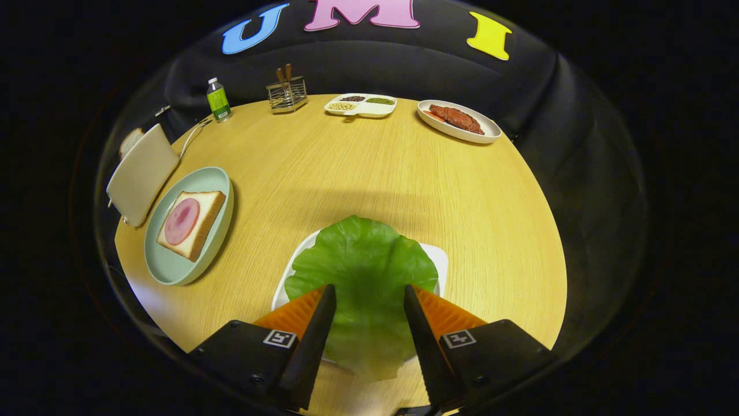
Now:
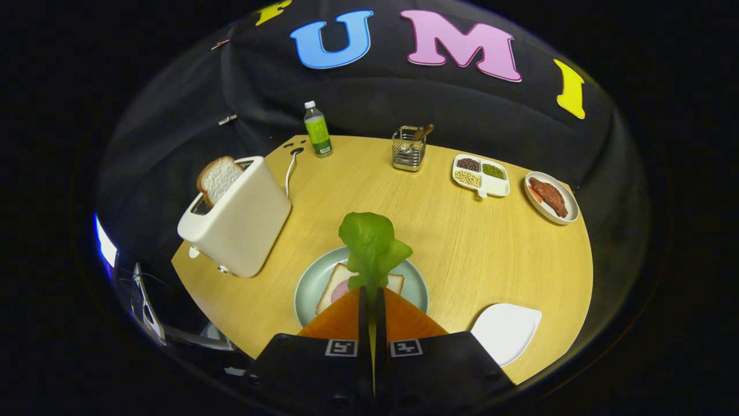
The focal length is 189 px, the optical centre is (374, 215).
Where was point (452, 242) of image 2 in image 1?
[293, 160]
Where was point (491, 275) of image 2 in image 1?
[335, 189]
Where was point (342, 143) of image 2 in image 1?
[242, 108]
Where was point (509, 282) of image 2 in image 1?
[367, 199]
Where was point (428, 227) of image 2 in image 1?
[274, 151]
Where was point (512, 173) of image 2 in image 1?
[407, 102]
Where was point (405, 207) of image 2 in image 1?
[262, 140]
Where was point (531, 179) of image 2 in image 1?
[431, 106]
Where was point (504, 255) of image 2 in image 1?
[365, 167]
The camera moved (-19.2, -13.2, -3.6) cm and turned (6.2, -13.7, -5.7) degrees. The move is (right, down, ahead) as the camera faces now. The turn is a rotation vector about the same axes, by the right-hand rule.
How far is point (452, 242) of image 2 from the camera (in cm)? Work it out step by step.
Same point in image 1: (293, 160)
Lens distortion: too large to triangulate
Estimated depth: about 32.6 cm
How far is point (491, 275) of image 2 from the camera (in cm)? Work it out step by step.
Same point in image 1: (335, 189)
Lens distortion: too large to triangulate
Estimated depth: about 27.0 cm
